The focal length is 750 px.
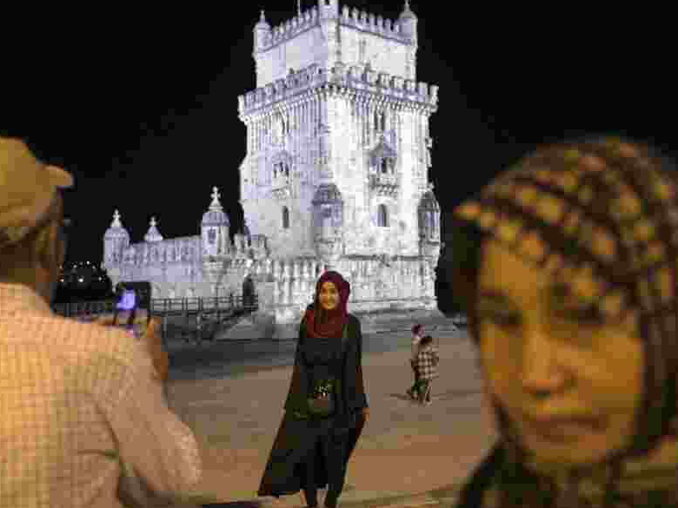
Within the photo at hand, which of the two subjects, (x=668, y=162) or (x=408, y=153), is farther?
(x=408, y=153)

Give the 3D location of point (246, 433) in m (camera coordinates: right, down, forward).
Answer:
(-1.33, 2.58, 10.72)

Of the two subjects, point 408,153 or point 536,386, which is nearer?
point 536,386

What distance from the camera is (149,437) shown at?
1.87 m

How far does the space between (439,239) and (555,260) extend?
39.4 meters

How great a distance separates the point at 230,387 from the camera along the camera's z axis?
16.3 meters

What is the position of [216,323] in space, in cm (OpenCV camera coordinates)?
(-583, 329, 3539)

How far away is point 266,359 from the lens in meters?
23.5

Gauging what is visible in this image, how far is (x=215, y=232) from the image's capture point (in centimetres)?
3880

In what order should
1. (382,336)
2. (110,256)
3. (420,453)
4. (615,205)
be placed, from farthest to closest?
(110,256)
(382,336)
(420,453)
(615,205)

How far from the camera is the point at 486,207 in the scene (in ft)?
3.76

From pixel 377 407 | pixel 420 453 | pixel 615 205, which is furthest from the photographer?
pixel 377 407

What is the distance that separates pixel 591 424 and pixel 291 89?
37.2 m

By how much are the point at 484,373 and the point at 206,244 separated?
126 feet

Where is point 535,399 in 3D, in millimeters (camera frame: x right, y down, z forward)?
(280, 206, 1069)

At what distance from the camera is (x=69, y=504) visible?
180cm

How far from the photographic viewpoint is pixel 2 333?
179cm

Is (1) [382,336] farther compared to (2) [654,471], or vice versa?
(1) [382,336]

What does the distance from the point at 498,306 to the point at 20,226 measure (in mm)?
1250

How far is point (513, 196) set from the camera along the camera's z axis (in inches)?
44.0

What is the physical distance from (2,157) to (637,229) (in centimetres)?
146

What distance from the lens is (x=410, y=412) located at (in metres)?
12.3

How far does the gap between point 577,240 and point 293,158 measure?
36753mm
